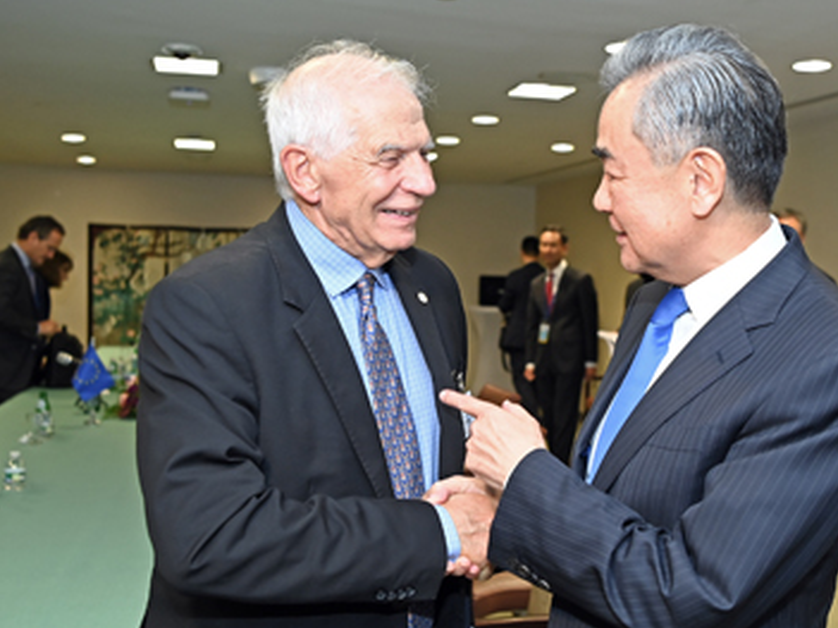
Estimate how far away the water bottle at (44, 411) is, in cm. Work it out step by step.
Endpoints: (40, 391), (45, 437)
True size ≈ 22.3 cm
Size in the image = √((45 - 40)² + (437 - 391)²) = 46 px
Focal length ≈ 1030 px
Depth = focal length · true size / size in the image = 1030 · 22.3 / 46 = 499.3 cm
